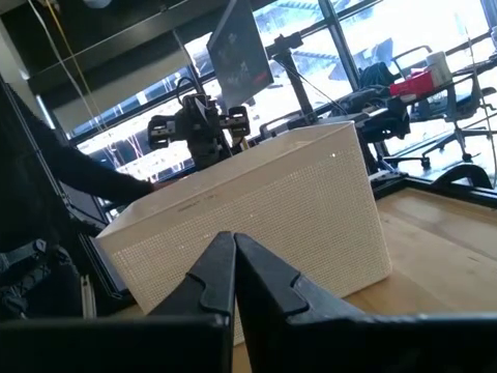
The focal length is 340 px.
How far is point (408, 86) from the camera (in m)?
2.224
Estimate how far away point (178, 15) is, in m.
3.537
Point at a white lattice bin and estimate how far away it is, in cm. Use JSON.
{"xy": [286, 195], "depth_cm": 41.3}
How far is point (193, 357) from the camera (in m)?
0.036
